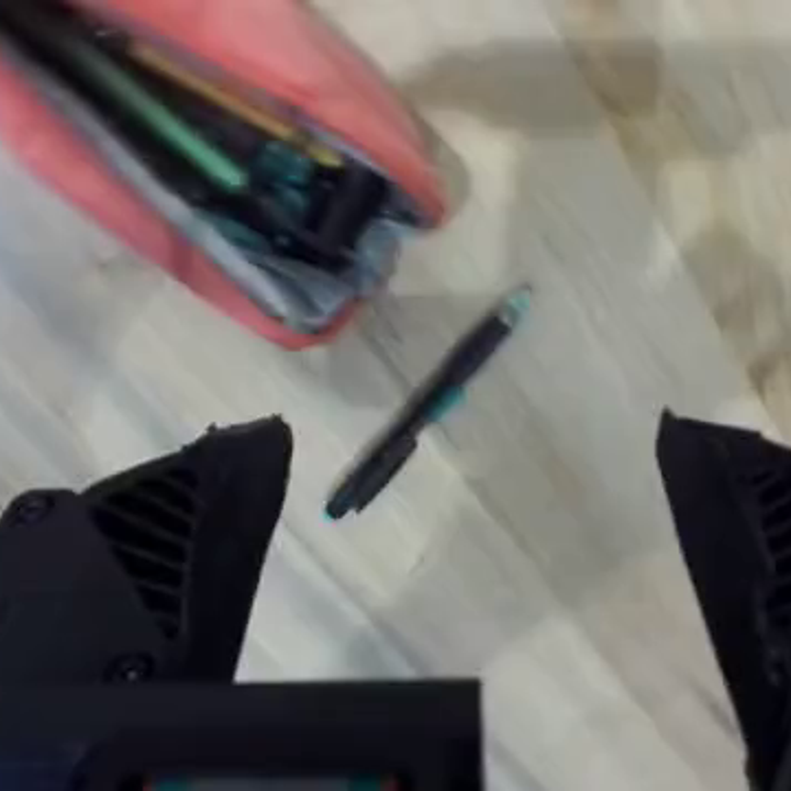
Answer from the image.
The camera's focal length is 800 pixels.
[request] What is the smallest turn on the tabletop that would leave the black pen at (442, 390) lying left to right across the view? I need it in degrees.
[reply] 53
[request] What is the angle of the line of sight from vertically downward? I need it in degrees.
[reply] 24
